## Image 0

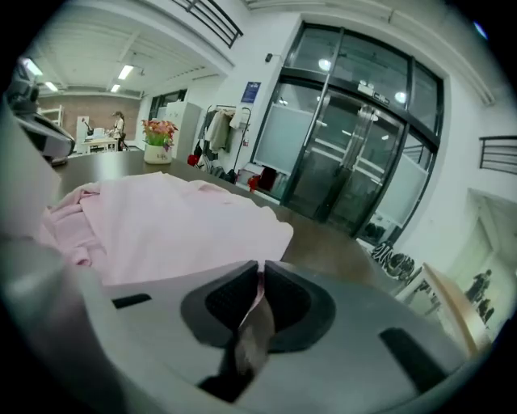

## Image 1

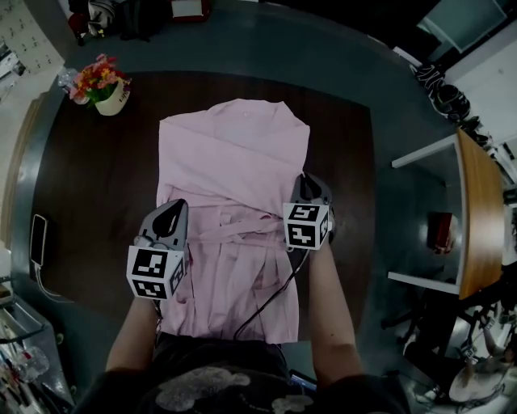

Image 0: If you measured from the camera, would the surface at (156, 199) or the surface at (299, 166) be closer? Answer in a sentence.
Between the surface at (156, 199) and the surface at (299, 166), the lens is nearest to the surface at (156, 199).
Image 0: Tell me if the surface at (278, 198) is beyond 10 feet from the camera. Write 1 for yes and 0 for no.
0
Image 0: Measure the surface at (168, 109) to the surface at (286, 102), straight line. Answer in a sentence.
A string stretched from the surface at (168, 109) to the surface at (286, 102) would measure 9.1 feet.
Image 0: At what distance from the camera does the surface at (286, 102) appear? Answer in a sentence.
The surface at (286, 102) lies at roughly 6.3 feet from the camera.
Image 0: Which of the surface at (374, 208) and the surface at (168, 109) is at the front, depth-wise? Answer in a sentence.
In the depth comparison of the surface at (374, 208) and the surface at (168, 109), the closer one is the surface at (374, 208).
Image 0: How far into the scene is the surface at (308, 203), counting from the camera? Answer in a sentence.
The depth of the surface at (308, 203) is 7.4 feet.
